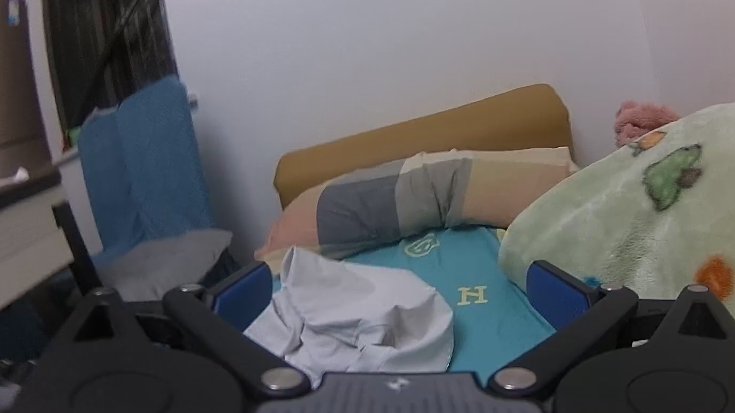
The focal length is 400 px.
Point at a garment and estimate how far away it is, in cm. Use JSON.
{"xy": [332, 317], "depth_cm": 42.9}
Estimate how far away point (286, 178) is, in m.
1.073
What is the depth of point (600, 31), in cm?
104.1
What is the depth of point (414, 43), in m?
1.112
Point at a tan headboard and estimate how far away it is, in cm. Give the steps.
Position in the image: (528, 116)
Edges: (275, 173), (567, 112)
Size in pixels = sqrt((567 - 275)**2 + (173 - 112)**2) = 298 px
Physical size ~ 83.1 cm
Distance from the camera = focal length * physical size / size in pixels = 400 * 83.1 / 298 = 111.5 cm
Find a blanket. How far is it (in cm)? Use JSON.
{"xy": [715, 201], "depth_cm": 27.3}
